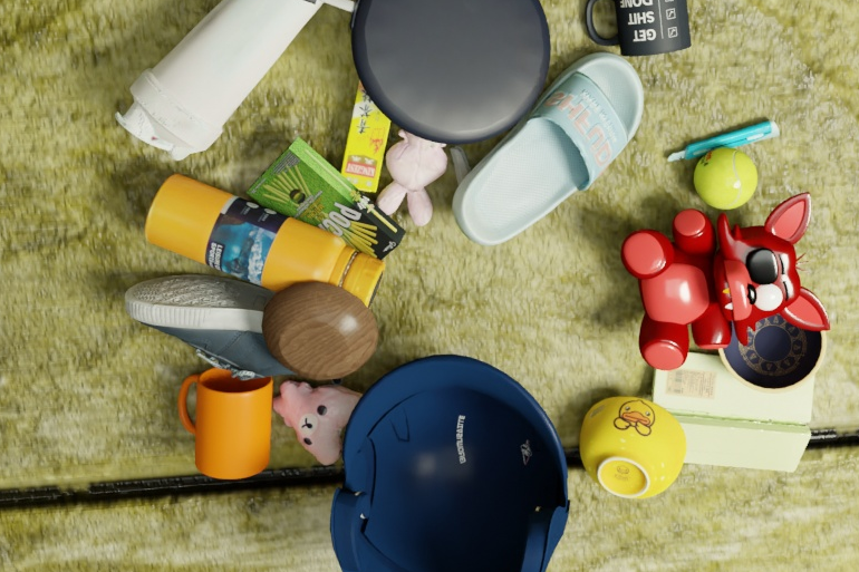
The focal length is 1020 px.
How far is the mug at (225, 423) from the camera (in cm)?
109.4
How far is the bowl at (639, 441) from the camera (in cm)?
111.3
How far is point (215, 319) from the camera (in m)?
1.023
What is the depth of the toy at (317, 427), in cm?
110.7
